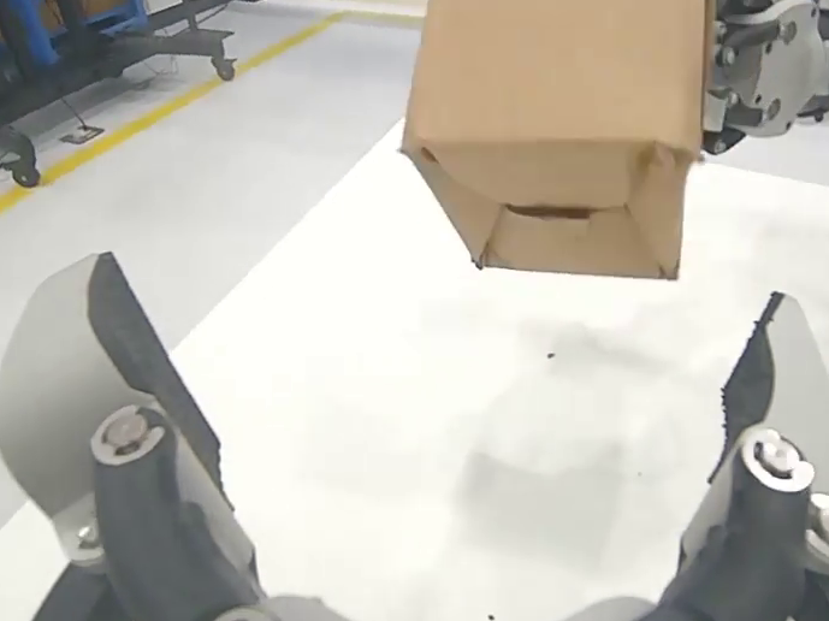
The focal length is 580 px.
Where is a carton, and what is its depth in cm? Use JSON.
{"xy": [560, 80], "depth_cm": 15.0}
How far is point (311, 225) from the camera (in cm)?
54.3
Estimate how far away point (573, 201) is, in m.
0.173
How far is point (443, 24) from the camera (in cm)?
16.5
